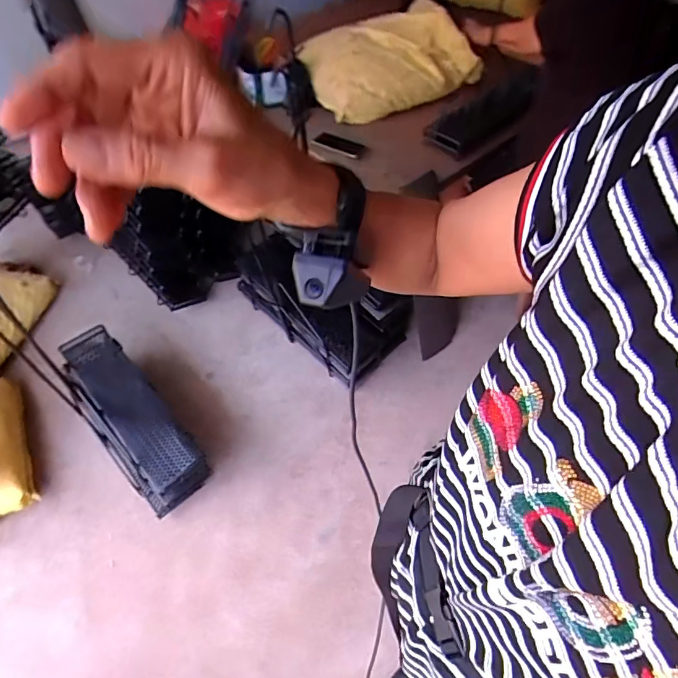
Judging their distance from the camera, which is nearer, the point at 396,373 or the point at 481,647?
the point at 481,647

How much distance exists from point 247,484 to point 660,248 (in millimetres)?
1266

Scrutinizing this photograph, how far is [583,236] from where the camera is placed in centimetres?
21.5

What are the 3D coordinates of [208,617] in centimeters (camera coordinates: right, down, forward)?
(-31.3, 67.1, 111.5)

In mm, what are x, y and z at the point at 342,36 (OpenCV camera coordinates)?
(10, -863, 1366)

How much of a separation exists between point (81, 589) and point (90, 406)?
45.6 centimetres

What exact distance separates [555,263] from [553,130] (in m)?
1.746

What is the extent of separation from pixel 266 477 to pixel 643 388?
1240 mm

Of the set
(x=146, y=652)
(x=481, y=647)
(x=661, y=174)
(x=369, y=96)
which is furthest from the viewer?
(x=369, y=96)

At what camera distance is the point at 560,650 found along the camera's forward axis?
0.241 meters

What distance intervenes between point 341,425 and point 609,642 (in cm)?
123.8

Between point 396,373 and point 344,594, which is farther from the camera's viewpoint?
point 396,373

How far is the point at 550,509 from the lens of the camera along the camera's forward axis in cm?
23.1

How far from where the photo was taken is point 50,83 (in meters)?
0.188

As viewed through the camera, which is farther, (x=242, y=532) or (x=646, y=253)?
(x=242, y=532)

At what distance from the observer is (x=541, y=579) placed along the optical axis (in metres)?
0.219

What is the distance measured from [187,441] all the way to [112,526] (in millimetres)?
329

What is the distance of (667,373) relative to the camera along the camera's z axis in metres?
0.186

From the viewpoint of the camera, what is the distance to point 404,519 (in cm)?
46.3

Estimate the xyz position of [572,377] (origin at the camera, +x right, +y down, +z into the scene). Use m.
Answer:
(0.113, 0.019, 0.224)

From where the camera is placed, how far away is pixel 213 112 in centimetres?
21.1

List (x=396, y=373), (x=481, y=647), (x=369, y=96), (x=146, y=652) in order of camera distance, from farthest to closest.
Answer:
1. (x=396, y=373)
2. (x=369, y=96)
3. (x=146, y=652)
4. (x=481, y=647)

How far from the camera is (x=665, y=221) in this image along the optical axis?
0.627 feet
